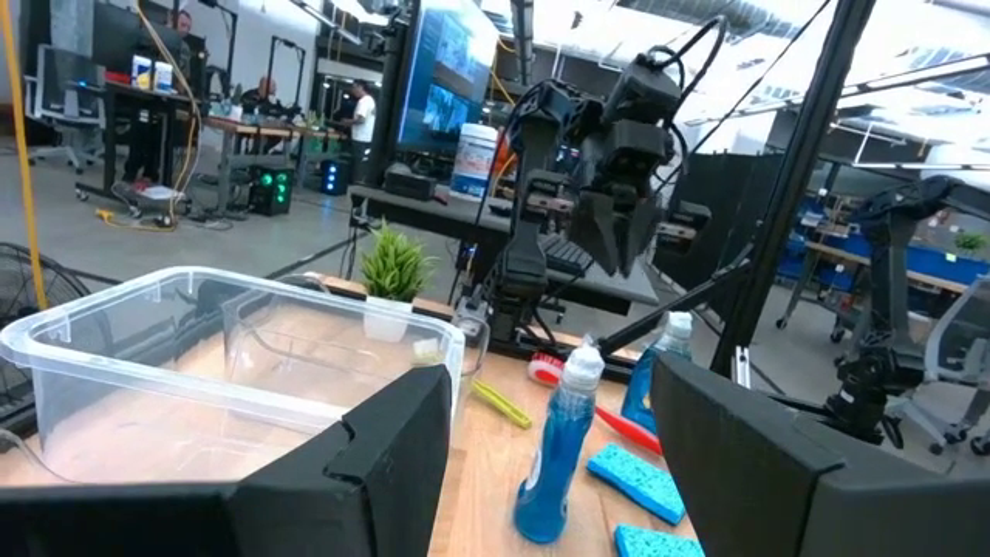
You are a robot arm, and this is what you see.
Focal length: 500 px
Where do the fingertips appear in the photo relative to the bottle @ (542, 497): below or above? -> above
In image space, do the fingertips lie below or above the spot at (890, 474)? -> above
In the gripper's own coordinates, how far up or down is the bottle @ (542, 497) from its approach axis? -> down: 24.8 centimetres
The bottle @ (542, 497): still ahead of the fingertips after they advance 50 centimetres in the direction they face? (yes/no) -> no
